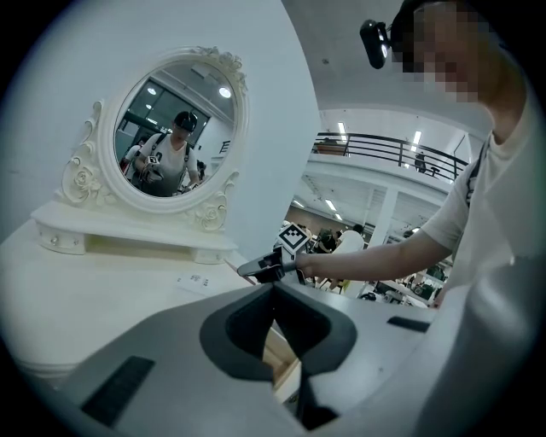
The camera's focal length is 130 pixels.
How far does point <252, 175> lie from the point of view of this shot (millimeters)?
about 668 millimeters
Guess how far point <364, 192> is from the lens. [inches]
about 114.7 inches
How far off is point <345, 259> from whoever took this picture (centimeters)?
about 29.2 centimeters
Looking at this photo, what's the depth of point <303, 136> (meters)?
about 0.893 meters
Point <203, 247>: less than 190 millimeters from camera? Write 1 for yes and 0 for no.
0
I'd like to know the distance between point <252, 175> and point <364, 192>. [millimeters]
about 3419 millimeters
